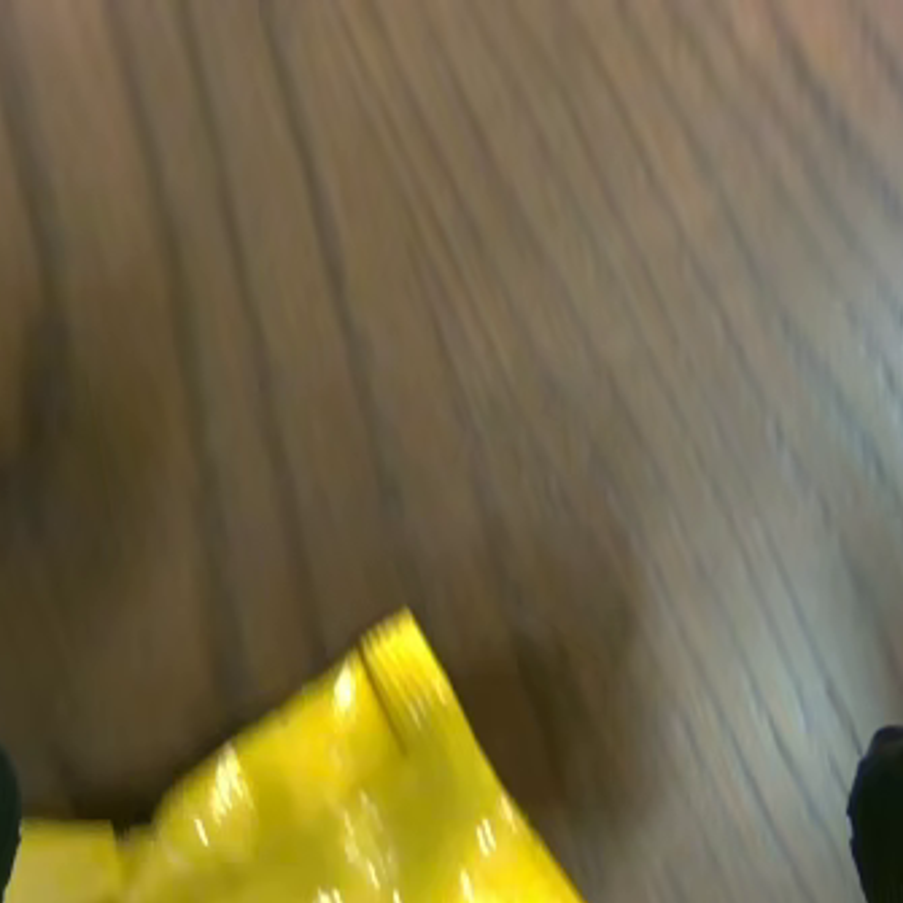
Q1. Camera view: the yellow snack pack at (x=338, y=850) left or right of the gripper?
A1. Left for the yellow snack pack at (x=338, y=850).

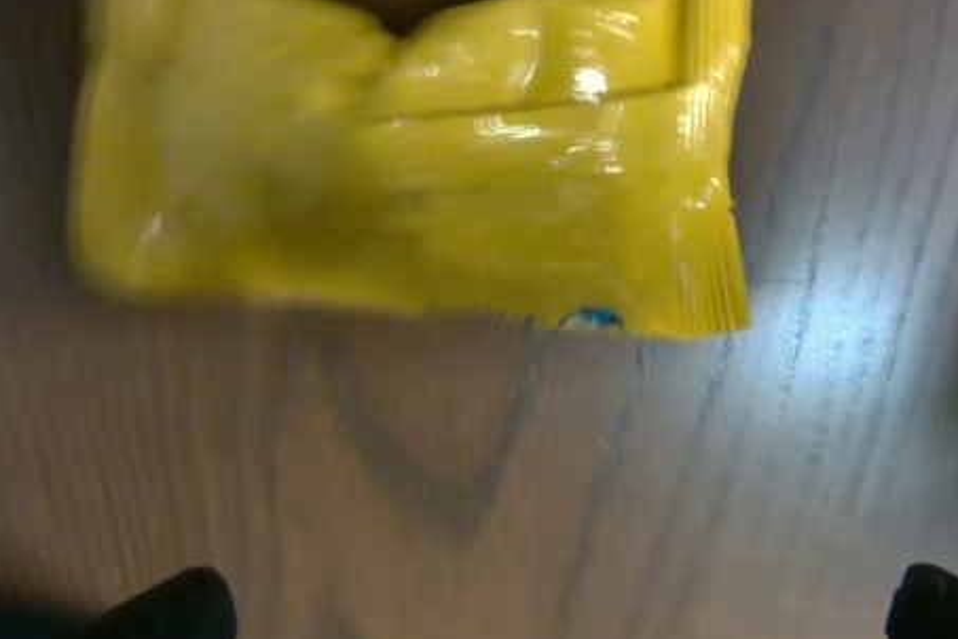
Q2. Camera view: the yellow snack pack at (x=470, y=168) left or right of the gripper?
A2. Left for the yellow snack pack at (x=470, y=168).

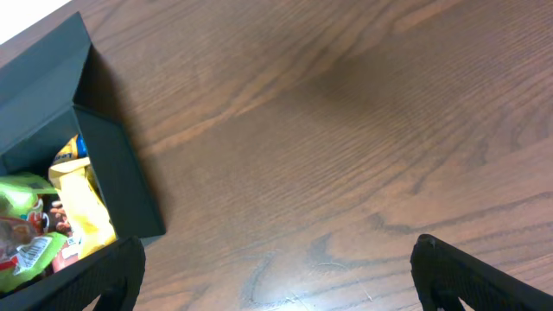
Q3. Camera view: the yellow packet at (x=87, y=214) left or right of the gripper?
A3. Left for the yellow packet at (x=87, y=214).

